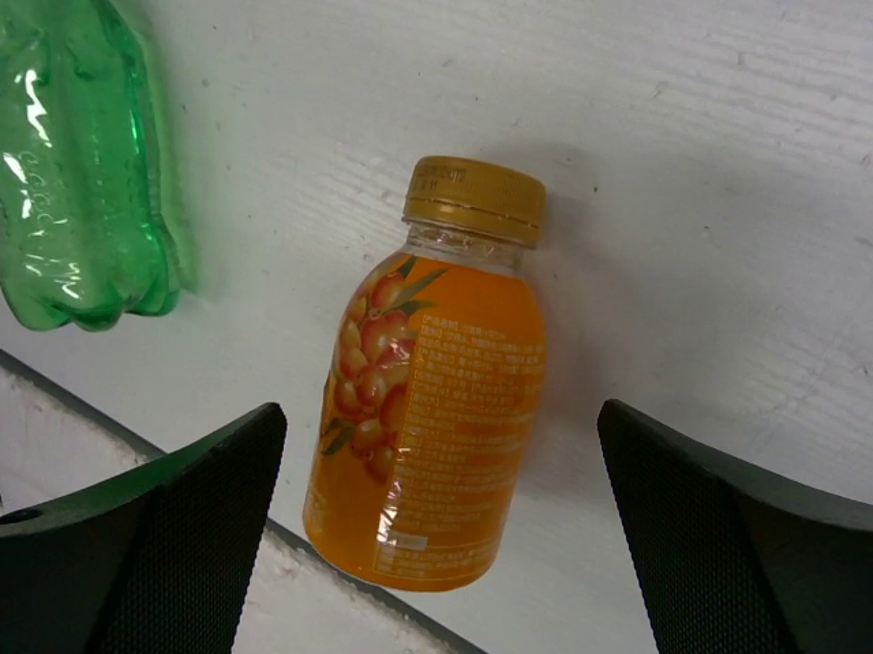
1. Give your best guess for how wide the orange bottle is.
~2.2 in
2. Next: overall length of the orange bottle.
~4.4 in
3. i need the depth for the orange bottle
~5.2 in
